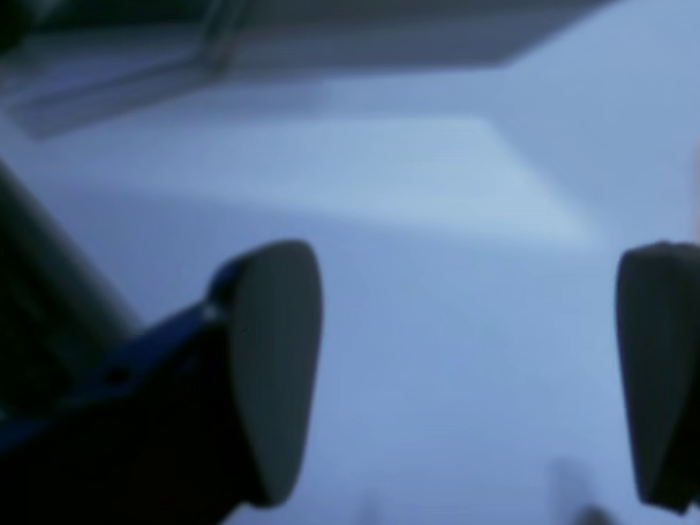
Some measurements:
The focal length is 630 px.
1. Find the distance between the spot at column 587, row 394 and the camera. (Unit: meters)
0.189 meters
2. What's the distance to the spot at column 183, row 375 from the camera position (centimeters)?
8.1 centimeters
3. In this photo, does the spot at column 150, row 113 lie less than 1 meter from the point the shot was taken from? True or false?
true
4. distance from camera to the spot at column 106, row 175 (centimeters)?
50.4 centimeters
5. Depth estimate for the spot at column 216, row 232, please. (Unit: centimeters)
39.6 centimeters
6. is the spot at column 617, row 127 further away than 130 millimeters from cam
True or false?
true
